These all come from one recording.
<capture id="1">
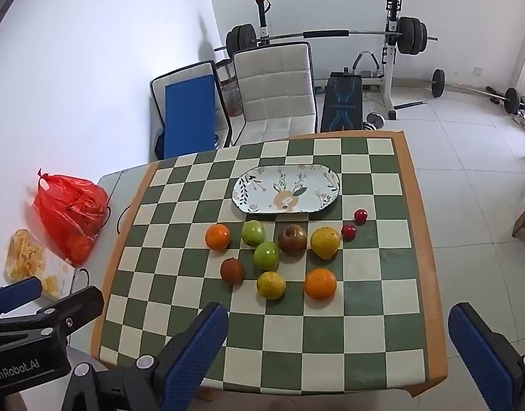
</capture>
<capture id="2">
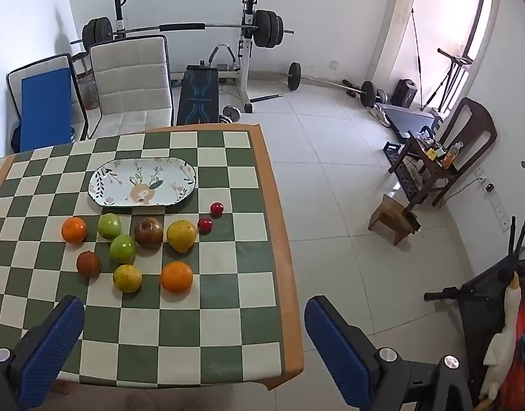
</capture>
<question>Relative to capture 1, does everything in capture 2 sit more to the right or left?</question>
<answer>left</answer>
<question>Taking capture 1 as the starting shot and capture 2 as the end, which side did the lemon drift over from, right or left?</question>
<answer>right</answer>
